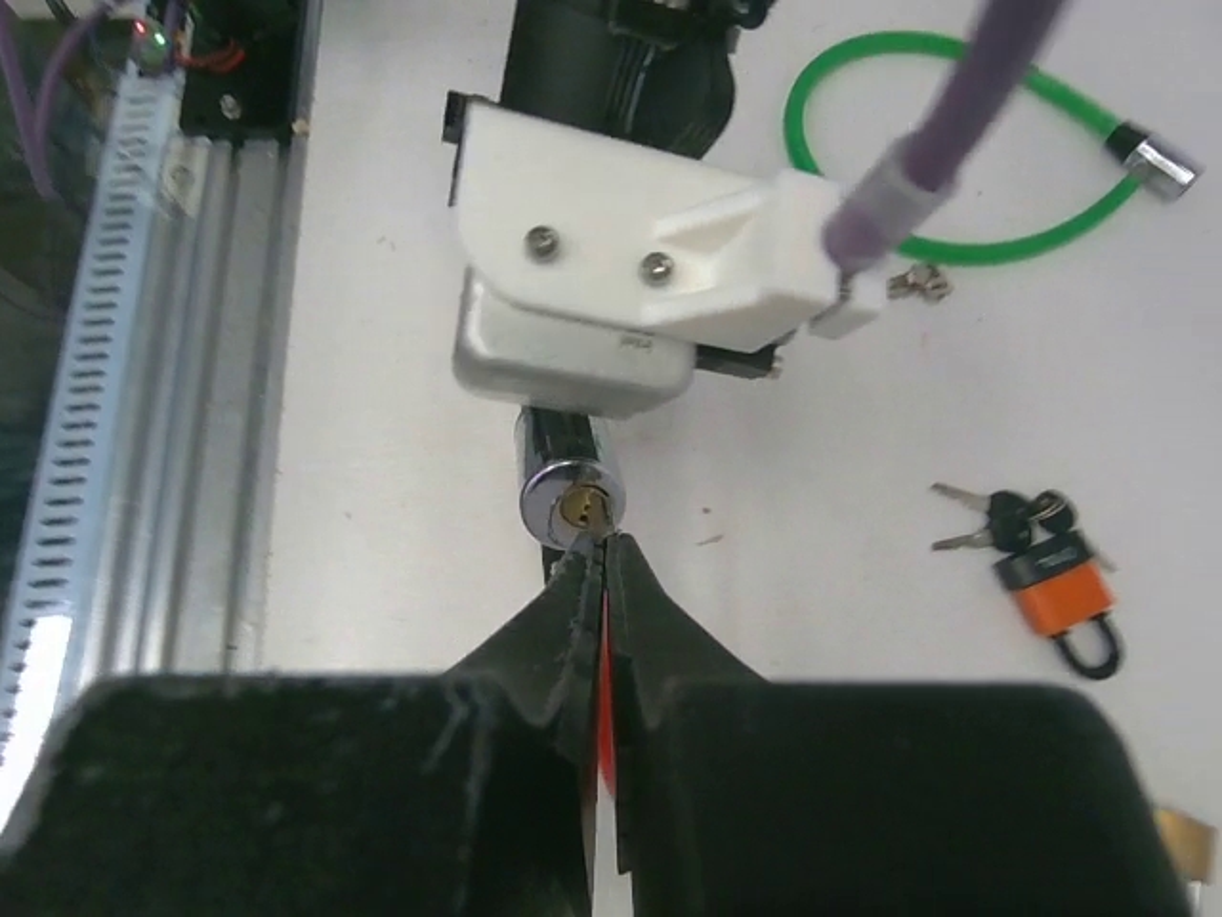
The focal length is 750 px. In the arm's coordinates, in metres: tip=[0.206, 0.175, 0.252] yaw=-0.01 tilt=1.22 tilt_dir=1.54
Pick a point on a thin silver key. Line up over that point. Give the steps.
Thin silver key: at (600, 518)
Spot straight below the gripper: (586, 657)
Offset right in the image ≈ 0.000 m
Offset up in the image ≈ 0.012 m
Image right, in the arm's axes = (cos(yaw), sin(yaw)) = (cos(-0.01), sin(-0.01)) = (1.000, -0.010)
Image up, in the arm's axes = (-sin(yaw), cos(yaw)) = (0.010, 1.000)
Move = offset right × image right + offset up × image up = 0.000 × (1.000, -0.010) + 0.012 × (0.010, 1.000) = (0.000, 0.012) m
Goal = tip + move = (0.206, 0.175) + (0.000, 0.012) = (0.206, 0.187) m
Length of the move = √(0.000² + 0.012²) = 0.012 m
Lined up before moving (within 0.02 m)? 0.012 < 0.02, so yes
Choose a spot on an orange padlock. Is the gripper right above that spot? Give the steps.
Orange padlock: at (1054, 583)
Spot straight below the gripper: (586, 657)
Offset right in the image ≈ 0.236 m
Offset up in the image ≈ 0.034 m
Image right, in the arm's axes = (cos(yaw), sin(yaw)) = (cos(-0.01), sin(-0.01)) = (1.000, -0.010)
Image up, in the arm's axes = (-sin(yaw), cos(yaw)) = (0.010, 1.000)
Move = offset right × image right + offset up × image up = 0.236 × (1.000, -0.010) + 0.034 × (0.010, 1.000) = (0.236, 0.032) m
Goal = tip + move = (0.206, 0.175) + (0.236, 0.032) = (0.442, 0.207) m
Length of the move = √(0.236² + 0.032²) = 0.238 m
Lined up (within 0.02 m)? 0.238 ≥ 0.02, so no
